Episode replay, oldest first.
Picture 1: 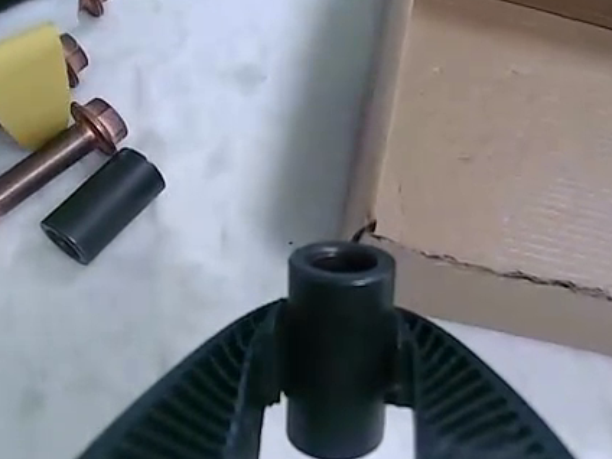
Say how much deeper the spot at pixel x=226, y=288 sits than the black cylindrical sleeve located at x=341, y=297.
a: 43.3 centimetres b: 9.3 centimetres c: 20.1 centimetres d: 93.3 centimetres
b
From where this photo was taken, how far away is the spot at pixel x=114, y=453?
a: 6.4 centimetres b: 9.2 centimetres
b
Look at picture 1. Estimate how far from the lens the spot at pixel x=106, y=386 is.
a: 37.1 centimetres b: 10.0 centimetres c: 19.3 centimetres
c
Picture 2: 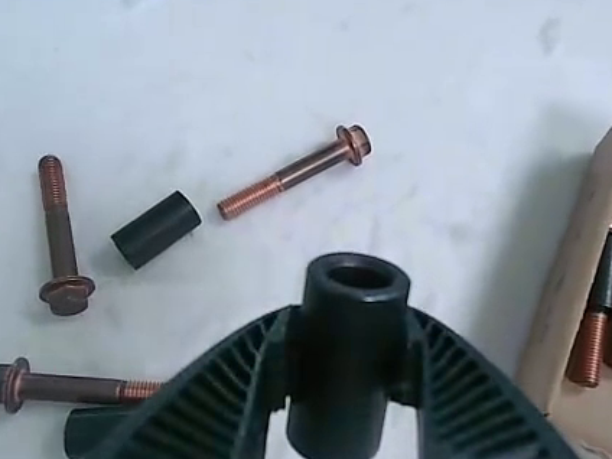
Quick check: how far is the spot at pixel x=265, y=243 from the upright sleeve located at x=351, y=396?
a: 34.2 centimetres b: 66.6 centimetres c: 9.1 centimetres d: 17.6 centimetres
d
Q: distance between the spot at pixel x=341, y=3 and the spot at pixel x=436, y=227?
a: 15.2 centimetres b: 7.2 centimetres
a
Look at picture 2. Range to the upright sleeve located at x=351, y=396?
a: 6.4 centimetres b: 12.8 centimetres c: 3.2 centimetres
b
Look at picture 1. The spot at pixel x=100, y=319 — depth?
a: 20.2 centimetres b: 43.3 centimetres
a
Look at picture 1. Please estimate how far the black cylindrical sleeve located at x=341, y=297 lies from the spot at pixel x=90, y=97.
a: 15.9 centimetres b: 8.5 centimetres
a
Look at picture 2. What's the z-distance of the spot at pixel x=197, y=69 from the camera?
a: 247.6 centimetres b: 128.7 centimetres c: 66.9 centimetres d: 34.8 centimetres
d
